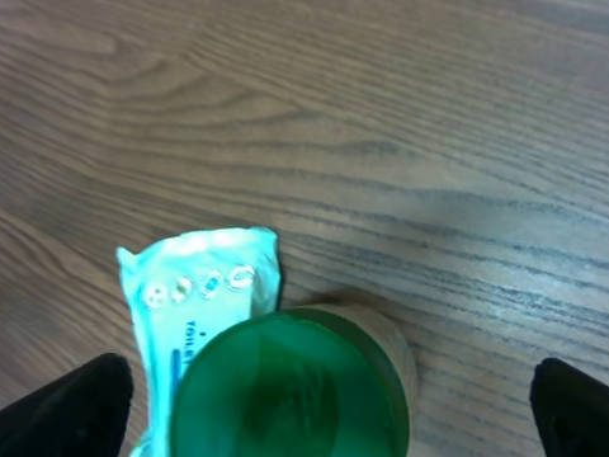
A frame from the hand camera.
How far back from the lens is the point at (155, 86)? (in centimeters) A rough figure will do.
~25 centimeters
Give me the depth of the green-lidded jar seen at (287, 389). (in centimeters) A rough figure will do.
~11 centimeters
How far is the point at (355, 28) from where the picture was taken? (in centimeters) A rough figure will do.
~21 centimeters
